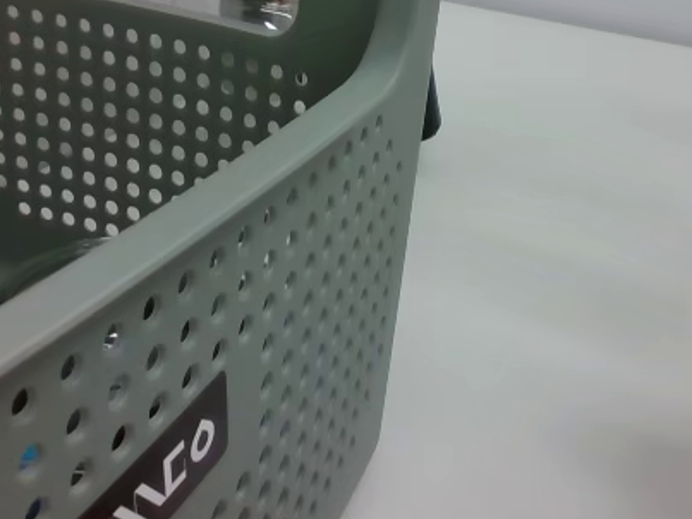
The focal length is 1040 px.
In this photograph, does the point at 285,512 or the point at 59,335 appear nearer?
the point at 59,335

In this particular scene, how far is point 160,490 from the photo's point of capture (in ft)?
0.645

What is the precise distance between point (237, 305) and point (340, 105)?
1.93 inches

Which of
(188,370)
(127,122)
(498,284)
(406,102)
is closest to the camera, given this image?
(188,370)

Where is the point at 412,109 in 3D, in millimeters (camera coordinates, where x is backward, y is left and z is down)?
(-288, -19, -42)

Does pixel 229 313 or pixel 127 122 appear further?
pixel 127 122

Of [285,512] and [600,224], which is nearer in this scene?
[285,512]

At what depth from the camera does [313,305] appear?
24.7 cm

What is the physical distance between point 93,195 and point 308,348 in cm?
18.8

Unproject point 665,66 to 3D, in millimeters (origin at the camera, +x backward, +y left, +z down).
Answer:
(-776, -237, -144)

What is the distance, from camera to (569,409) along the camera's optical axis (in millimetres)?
397

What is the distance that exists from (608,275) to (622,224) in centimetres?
5.8

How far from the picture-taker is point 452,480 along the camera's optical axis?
35.8cm

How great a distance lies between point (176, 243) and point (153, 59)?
22.9 cm

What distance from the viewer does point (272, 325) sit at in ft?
0.738

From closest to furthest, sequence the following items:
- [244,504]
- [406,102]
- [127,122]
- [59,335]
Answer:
[59,335] < [244,504] < [406,102] < [127,122]

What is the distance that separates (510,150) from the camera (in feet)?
2.018

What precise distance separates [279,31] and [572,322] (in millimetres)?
188

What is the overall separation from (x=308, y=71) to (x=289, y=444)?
144mm

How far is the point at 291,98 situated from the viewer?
356 millimetres

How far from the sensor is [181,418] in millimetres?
197

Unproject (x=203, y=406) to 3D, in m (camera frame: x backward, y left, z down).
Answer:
(-0.204, 0.028, 0.028)

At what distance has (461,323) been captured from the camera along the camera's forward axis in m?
0.446
